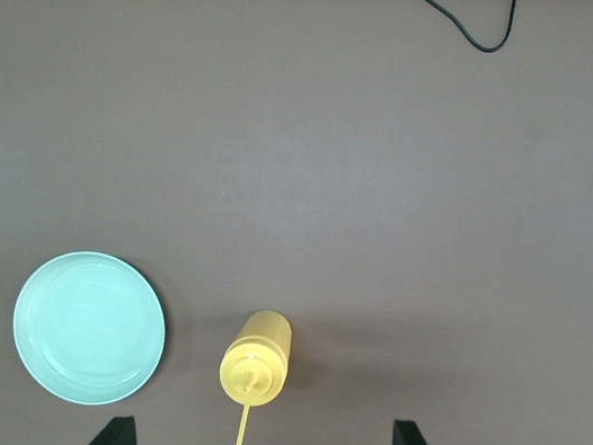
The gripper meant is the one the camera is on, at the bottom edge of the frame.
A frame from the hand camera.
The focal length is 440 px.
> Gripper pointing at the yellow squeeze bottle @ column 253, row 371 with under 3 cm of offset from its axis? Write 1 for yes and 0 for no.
0
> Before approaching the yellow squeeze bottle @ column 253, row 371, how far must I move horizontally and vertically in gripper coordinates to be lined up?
2.7 cm left, 5.6 cm down
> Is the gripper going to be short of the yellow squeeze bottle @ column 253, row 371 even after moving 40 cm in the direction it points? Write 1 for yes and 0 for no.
0
